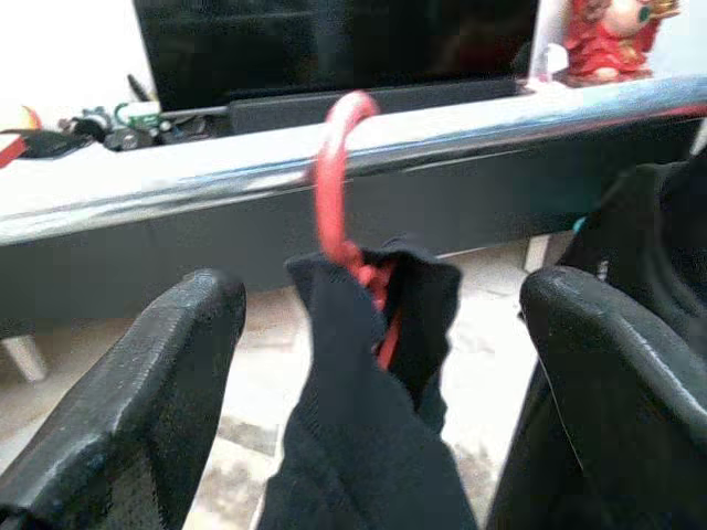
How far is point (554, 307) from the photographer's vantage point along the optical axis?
8.7cm

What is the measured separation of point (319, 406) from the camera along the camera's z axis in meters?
0.113

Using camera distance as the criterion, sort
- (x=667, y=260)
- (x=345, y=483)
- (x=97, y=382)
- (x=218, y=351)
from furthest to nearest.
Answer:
(x=667, y=260)
(x=345, y=483)
(x=218, y=351)
(x=97, y=382)

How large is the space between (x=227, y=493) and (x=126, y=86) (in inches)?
37.12

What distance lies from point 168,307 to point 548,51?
4.399ft

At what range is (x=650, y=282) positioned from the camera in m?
0.227

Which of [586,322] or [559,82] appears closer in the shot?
[586,322]

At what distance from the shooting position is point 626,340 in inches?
2.70

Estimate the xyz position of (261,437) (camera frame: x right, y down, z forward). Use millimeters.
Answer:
(-209, 372, 950)

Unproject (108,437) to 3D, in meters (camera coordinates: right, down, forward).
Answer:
(-0.031, 0.022, 0.055)

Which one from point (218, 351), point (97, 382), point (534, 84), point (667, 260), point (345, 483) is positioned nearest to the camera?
point (97, 382)

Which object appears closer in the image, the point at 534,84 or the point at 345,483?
the point at 345,483

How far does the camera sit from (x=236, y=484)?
88.0 centimetres

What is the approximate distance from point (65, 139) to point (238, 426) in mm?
696

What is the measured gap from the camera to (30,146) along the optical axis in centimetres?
87.0

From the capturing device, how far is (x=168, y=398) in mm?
64

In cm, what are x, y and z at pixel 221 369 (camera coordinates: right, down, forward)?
(-2.7, 2.1, 8.7)

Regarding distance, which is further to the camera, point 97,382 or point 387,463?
point 387,463

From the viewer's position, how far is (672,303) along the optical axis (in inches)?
8.80

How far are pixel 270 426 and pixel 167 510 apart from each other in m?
0.969

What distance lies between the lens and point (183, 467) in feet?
0.229

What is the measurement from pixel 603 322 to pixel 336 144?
0.085 m

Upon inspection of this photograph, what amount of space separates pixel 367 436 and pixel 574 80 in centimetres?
142.0
